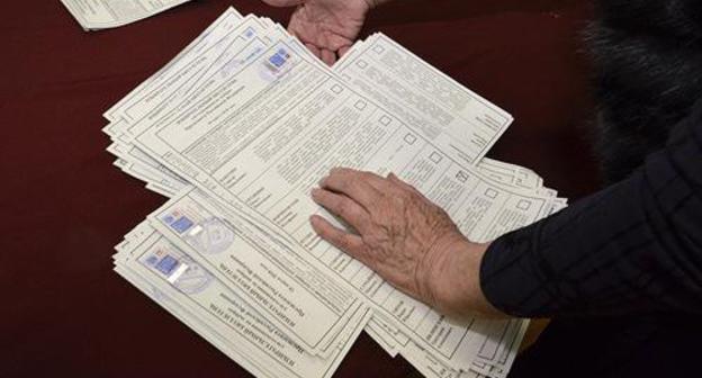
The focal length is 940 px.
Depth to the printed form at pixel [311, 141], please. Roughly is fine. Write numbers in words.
Eight hundred eleven millimetres

